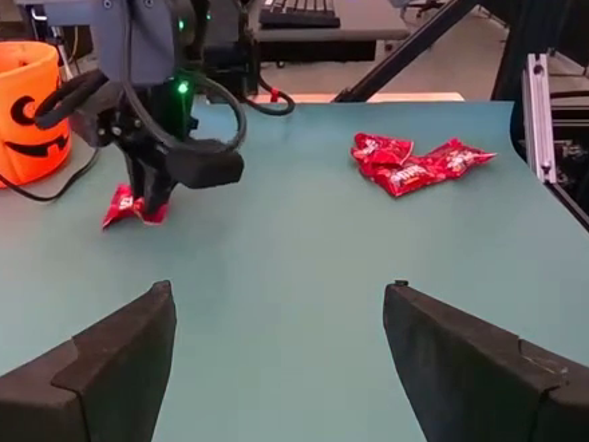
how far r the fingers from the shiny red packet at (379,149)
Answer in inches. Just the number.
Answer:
17.3
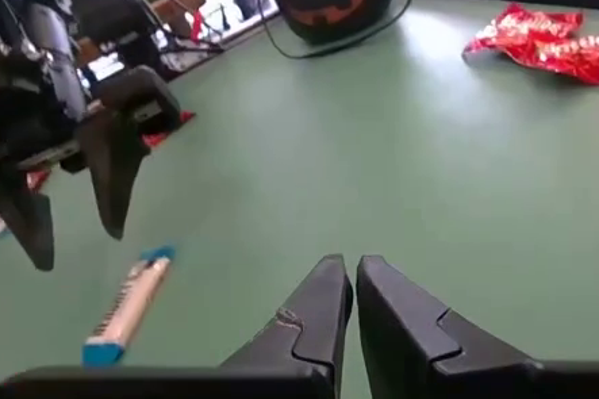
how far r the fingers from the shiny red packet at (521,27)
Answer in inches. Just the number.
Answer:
12.8
